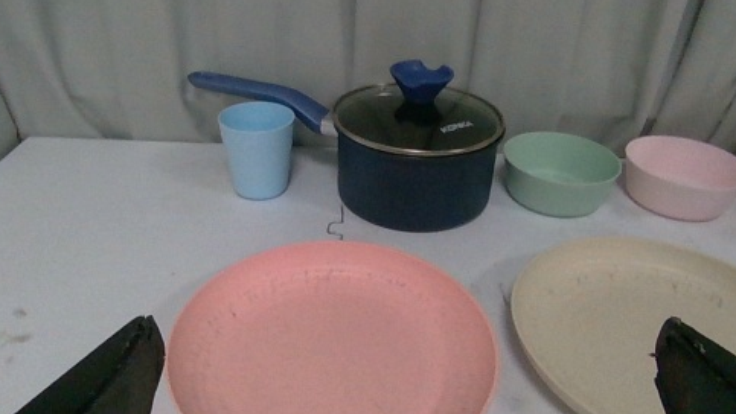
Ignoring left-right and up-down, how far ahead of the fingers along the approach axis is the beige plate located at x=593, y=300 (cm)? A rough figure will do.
31
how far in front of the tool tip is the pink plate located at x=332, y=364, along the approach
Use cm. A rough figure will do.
24
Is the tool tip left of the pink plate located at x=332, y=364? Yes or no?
No.
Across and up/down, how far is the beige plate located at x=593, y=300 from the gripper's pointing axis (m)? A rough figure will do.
right by 0.20; down by 0.25
